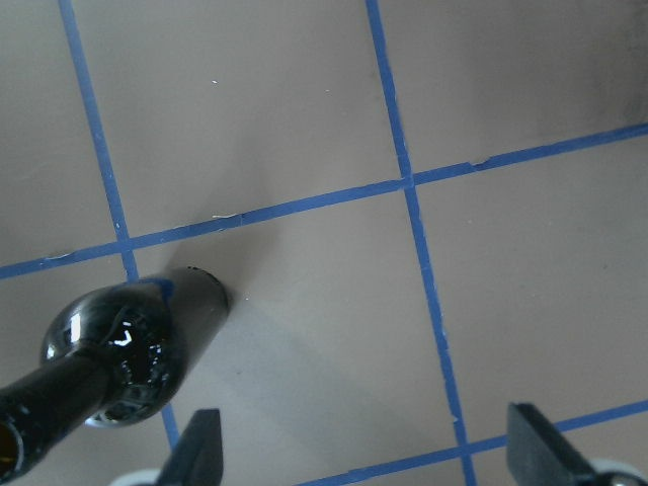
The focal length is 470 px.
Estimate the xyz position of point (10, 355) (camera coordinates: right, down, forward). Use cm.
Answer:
(-26.7, 9.7, 38.9)

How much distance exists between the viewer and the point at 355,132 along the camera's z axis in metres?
0.388

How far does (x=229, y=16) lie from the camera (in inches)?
14.91

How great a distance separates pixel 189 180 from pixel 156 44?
4.45 inches

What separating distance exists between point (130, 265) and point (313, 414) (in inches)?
7.84

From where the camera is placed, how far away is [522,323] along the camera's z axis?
1.318ft

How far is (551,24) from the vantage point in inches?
15.25

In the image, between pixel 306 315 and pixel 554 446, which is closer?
pixel 554 446

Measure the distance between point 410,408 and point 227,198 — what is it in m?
0.237

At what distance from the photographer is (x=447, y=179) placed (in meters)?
0.392

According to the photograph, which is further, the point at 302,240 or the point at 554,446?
the point at 302,240

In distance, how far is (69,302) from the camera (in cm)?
38.8

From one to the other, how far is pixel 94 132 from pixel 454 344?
1.141ft

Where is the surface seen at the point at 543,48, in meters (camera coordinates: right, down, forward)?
(0.178, -0.160, 0.388)

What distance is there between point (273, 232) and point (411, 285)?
0.408ft

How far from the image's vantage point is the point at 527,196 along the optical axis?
39.5cm

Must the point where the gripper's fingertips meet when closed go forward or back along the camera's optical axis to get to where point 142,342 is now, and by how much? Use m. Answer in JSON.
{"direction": "forward", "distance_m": 0.070}

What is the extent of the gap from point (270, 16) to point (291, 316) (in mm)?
247

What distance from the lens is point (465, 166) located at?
39.2cm

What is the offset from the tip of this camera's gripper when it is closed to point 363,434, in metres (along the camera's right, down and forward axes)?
(0.019, 0.108, 0.244)

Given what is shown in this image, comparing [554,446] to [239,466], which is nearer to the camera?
[554,446]

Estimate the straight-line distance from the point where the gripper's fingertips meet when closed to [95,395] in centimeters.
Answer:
11.0

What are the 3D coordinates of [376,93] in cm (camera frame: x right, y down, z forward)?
(3.8, -12.1, 38.6)

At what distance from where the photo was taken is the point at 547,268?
399 millimetres

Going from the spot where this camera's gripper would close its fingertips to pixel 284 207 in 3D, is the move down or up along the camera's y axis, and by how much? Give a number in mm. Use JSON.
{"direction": "up", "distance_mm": 87}
